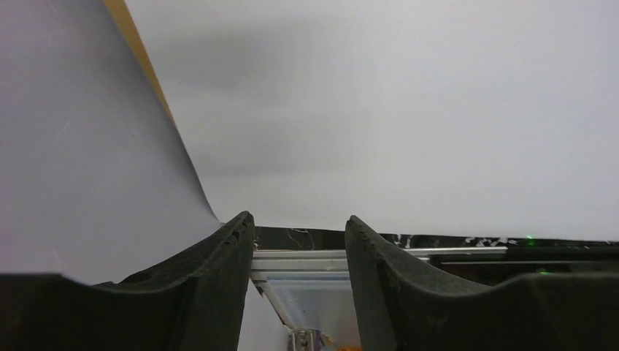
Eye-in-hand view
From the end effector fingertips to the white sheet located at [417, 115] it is 106 mm.
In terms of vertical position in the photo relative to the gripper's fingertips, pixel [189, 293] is further down.
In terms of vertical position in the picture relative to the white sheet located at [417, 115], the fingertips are further down.
